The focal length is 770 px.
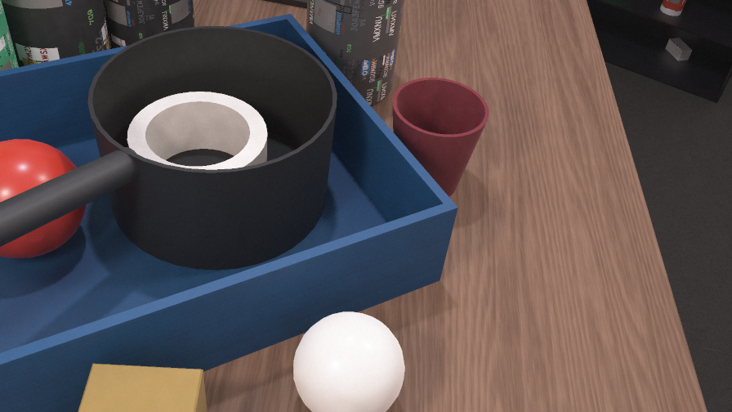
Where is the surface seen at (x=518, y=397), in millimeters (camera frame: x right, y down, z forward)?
(98, 124, 495)

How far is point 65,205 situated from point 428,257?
0.237 meters

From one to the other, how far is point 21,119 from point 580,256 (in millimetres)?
445

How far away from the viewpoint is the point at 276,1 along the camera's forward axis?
81.5 cm

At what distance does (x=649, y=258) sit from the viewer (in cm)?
59.6

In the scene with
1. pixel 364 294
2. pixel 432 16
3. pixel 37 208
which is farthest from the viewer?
pixel 432 16

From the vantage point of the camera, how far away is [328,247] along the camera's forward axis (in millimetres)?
472

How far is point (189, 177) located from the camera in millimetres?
478

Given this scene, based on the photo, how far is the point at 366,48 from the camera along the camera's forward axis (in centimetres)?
65.0

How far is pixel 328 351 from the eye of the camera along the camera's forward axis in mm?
432

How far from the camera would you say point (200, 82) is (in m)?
0.623

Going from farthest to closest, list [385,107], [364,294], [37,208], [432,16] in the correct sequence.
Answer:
[432,16], [385,107], [364,294], [37,208]

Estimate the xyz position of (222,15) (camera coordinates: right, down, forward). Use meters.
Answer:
(-0.148, -0.197, 0.790)

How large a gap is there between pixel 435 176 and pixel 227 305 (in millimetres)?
211

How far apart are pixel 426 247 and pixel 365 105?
126mm

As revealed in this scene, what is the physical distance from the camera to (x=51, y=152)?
509 millimetres

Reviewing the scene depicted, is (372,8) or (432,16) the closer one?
(372,8)

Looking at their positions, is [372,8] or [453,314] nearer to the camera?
[453,314]

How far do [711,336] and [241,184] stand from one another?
4.487 ft

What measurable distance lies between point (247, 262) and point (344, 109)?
14.7 cm

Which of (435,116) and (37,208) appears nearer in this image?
(37,208)

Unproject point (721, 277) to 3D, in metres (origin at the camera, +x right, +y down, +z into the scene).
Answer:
(0.786, 0.158, 1.694)

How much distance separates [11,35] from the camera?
2.042 ft
